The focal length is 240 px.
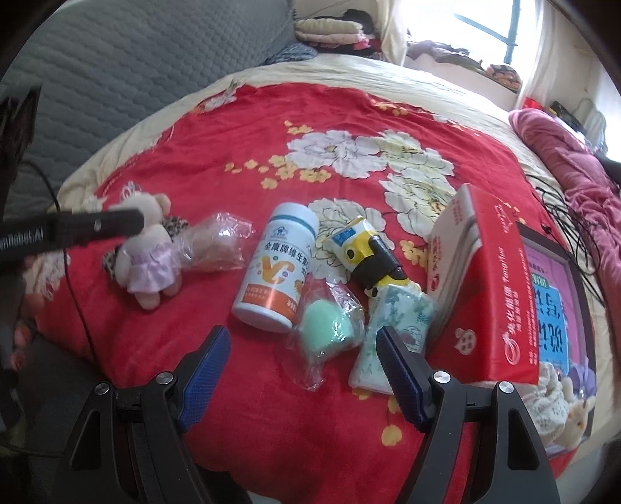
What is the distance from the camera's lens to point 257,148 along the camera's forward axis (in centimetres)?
34.7

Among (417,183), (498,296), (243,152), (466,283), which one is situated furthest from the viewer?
(243,152)

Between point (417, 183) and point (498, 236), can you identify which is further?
point (417, 183)

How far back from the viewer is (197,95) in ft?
1.858

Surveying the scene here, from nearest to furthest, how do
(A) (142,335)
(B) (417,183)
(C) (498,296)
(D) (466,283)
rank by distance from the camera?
(C) (498,296) < (D) (466,283) < (A) (142,335) < (B) (417,183)

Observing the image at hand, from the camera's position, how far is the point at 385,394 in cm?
15.7

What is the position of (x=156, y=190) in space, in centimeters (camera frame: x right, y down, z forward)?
(-21.8, -11.0, 29.0)

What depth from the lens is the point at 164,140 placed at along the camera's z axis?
1.301ft

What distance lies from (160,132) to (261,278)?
20.16 inches

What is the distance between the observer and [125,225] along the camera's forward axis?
12.0cm

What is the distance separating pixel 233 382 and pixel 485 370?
17.1 centimetres

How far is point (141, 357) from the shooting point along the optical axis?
0.164 meters

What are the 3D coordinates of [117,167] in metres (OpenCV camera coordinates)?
(-0.380, -0.197, 0.341)

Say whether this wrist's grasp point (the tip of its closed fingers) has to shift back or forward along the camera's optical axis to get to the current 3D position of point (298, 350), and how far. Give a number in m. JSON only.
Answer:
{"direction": "forward", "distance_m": 0.038}

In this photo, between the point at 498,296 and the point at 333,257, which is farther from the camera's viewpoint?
the point at 333,257

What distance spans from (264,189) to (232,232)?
4.19 inches

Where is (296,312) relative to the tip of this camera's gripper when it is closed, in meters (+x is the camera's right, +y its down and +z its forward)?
(-0.008, 0.000, 0.052)

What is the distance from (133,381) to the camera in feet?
0.509

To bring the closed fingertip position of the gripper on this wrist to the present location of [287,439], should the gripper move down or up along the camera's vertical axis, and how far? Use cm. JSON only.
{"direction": "down", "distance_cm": 8.5}

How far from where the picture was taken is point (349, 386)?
0.161 meters

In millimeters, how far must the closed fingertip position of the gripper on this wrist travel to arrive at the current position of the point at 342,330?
39

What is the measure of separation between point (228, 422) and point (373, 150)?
1.354 feet

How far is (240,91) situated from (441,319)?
26.64 inches

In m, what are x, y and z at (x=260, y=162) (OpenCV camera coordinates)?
(-0.066, -0.150, 0.323)

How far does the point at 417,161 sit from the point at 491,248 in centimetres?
26.8

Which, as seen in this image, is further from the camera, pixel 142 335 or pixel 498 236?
pixel 142 335

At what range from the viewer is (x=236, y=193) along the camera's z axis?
0.281 meters
